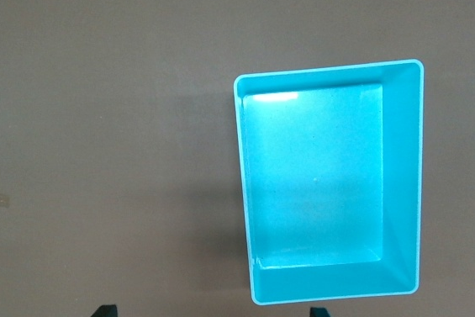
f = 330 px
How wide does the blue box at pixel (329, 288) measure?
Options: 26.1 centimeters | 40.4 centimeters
26.1 centimeters
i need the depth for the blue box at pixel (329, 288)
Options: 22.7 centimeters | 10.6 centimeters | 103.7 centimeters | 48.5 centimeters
48.5 centimeters
